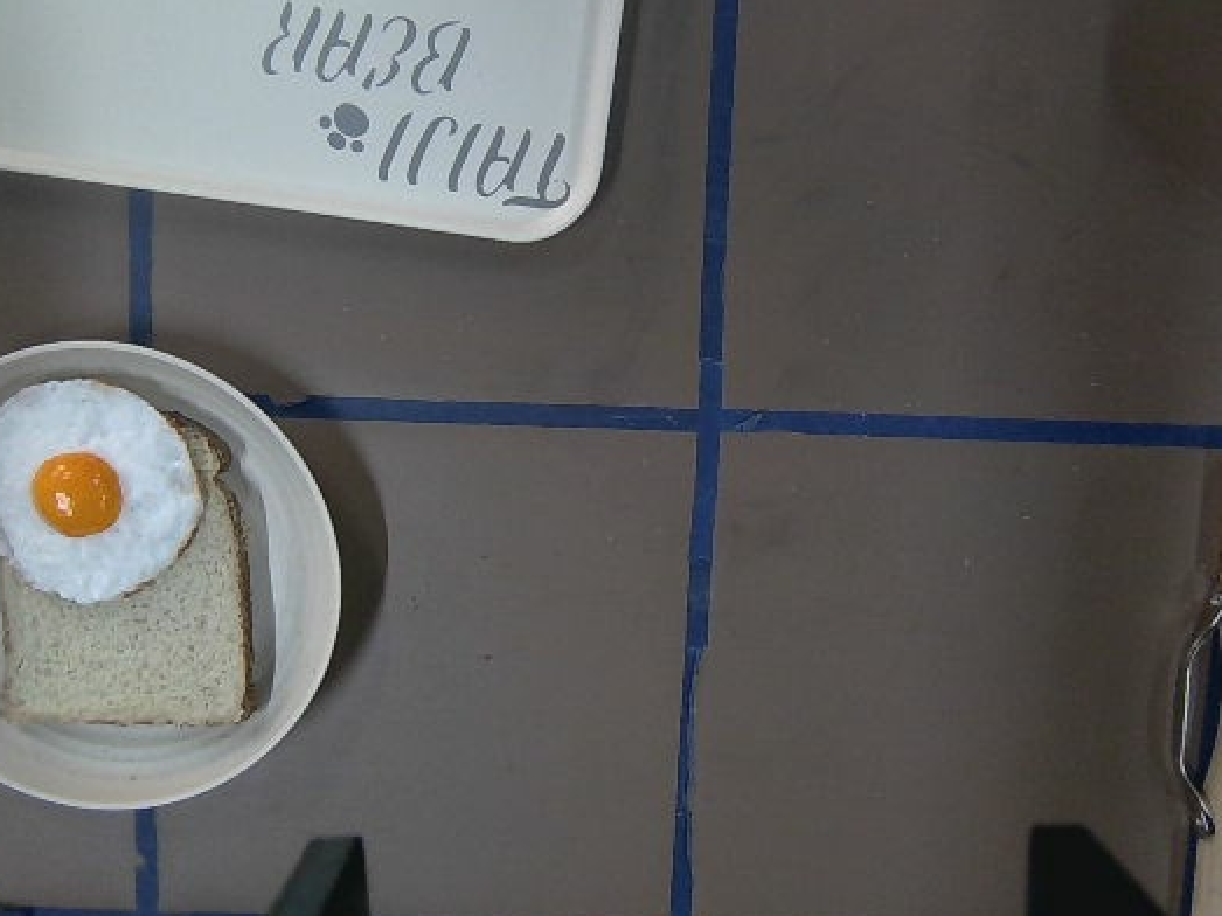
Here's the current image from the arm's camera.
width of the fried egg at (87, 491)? Something like 3.6 inches.
